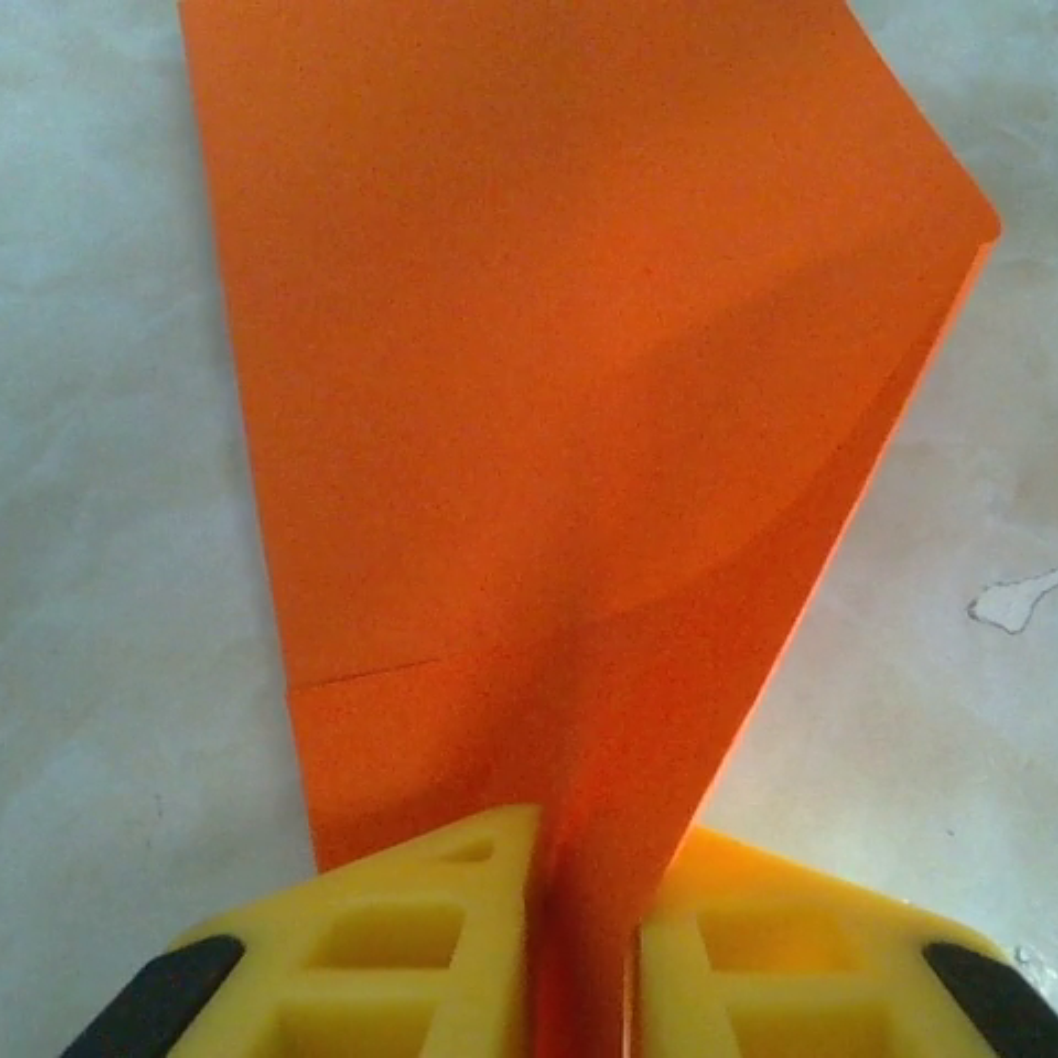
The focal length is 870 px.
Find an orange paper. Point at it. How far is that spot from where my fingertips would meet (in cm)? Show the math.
Where the fingertips would meet: pixel (583, 853), depth ≈ 9.4 cm
Orange paper: pixel (594, 281), depth ≈ 12.4 cm
Forward = object depth - fingertip depth = 12.4 - 9.4 = 3.0 cm
Right of the fingertips ≈ 0.2 cm
Down from the fingertips ≈ -7.1 cm
Distance = sqrt(forward^2 + right^2 + down^2) = sqrt(3.0^2 + 0.2^2 + (-7.1)^2) = 7.7 cm
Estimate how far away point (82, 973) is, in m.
0.087
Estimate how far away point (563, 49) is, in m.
0.138
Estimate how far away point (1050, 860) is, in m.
0.106
